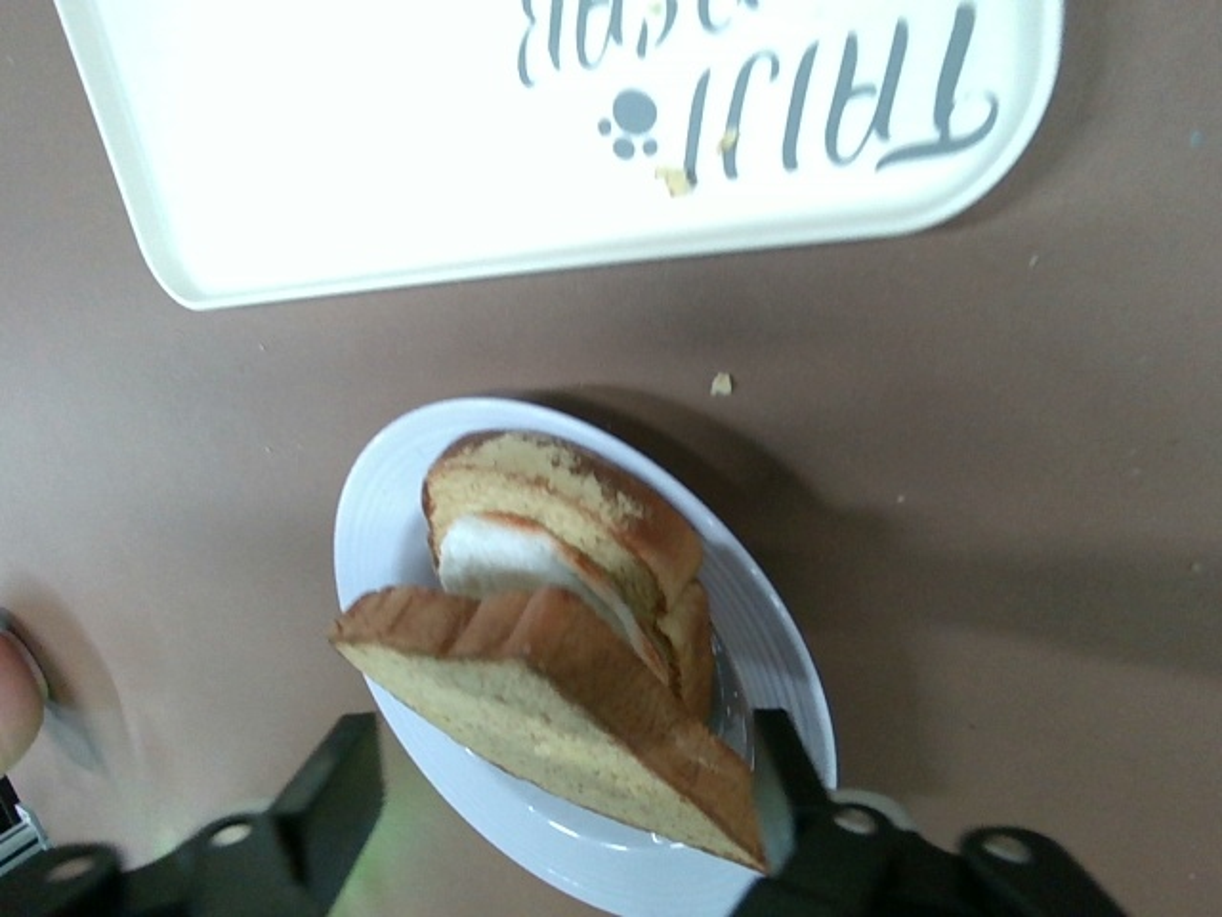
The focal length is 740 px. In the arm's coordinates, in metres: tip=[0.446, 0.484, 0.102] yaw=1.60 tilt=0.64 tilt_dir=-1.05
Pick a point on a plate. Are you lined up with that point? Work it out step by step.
Plate: pixel (379, 526)
Where the gripper would land if lowered straight down: (626, 668)
Offset right in the image ≈ -0.144 m
Offset up in the image ≈ -0.020 m (measured in the arm's xy plane; from this camera angle, the point appears above the landing spot)
Image right, in the arm's axes = (cos(yaw), sin(yaw)) = (cos(1.60), sin(1.60)) = (-0.029, 1.000)
Image up, in the arm's axes = (-sin(yaw), cos(yaw)) = (-1.000, -0.029)
Move = offset right · image right + offset up · image up = -0.144 · (-0.029, 1.000) + (-0.020) · (-1.000, -0.029) = (0.024, -0.143) m
Goal = tip + move = (0.446, 0.484) + (0.024, -0.143) = (0.470, 0.341) m
Distance to move = √(0.024² + (-0.143)²) = 0.145 m
Lined up (within 0.02 m)? 0.145 ≥ 0.02, so no
